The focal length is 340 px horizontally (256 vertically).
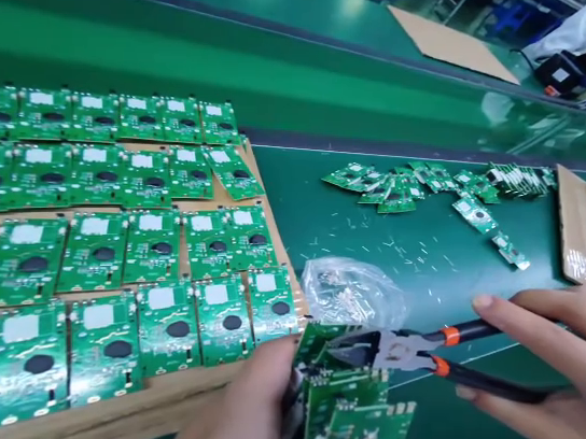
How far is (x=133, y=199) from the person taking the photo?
0.856 feet

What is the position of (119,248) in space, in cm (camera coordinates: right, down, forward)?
(-11.1, 2.5, 23.7)

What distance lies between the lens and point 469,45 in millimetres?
920

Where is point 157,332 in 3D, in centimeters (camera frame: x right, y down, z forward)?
(-7.9, 9.0, 21.1)

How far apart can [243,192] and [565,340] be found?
246 millimetres

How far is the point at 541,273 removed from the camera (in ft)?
1.502

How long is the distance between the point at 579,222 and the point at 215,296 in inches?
25.78

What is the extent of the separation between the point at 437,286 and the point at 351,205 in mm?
159

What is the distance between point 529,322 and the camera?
0.451ft

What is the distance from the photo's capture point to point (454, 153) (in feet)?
1.826

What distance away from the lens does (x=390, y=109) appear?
2.853 ft

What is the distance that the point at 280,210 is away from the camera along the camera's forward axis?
367 millimetres

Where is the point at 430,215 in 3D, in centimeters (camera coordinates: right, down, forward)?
(18.6, -0.7, 43.6)

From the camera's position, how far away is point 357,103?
0.791m

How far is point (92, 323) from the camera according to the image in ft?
0.676
